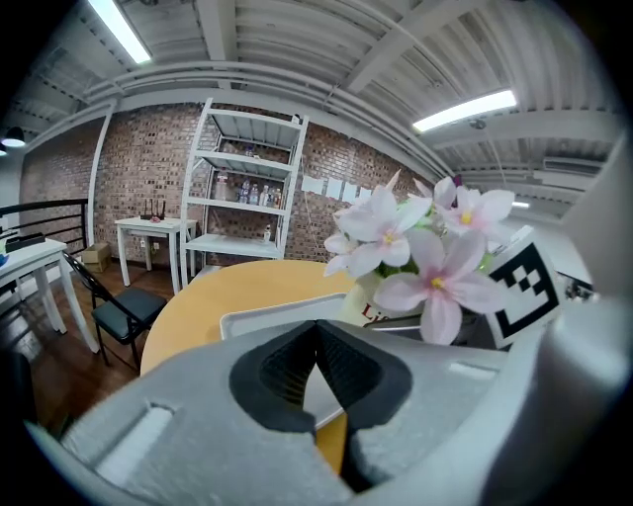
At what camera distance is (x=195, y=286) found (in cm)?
38.7

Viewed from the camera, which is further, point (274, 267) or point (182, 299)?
point (274, 267)

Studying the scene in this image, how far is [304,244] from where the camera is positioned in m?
2.145

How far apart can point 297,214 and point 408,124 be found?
2459mm

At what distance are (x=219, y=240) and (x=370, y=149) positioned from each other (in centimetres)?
255.3

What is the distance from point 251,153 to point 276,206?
2.239 ft

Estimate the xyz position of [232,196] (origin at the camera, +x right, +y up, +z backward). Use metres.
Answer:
(-1.054, 0.690, -1.676)

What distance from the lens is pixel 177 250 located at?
1514mm

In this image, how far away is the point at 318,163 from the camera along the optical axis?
191.0 cm

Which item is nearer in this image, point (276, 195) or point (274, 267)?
point (274, 267)

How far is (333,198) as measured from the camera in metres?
2.111

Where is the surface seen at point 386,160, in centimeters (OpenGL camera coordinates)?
(120.4, 157.1, -222.6)

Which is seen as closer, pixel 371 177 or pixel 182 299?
pixel 182 299

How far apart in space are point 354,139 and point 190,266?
298.5 cm

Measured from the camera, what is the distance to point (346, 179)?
6.891ft

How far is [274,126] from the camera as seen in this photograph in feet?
3.847

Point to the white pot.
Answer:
(368, 301)

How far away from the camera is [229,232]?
1.755 metres
